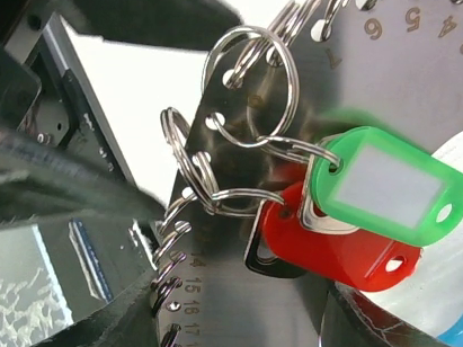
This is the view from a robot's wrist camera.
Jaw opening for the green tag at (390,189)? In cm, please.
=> 2.2 centimetres
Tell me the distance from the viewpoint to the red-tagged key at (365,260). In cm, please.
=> 11.7 centimetres
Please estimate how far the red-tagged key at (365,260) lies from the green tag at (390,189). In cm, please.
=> 2.2 centimetres
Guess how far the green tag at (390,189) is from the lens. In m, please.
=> 0.106 metres
